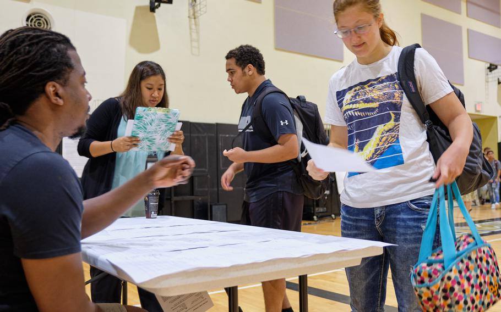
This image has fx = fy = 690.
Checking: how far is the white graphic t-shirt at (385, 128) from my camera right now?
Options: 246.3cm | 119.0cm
246.3cm
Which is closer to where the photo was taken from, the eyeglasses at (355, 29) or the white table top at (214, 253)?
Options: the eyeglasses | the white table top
the white table top
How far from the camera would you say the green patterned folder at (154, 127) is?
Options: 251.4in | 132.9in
132.9in
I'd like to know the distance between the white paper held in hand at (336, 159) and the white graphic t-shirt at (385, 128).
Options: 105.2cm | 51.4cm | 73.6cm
51.4cm
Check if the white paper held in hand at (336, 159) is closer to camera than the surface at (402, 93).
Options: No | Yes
Yes
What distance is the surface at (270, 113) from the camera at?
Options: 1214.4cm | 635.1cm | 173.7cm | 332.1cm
332.1cm
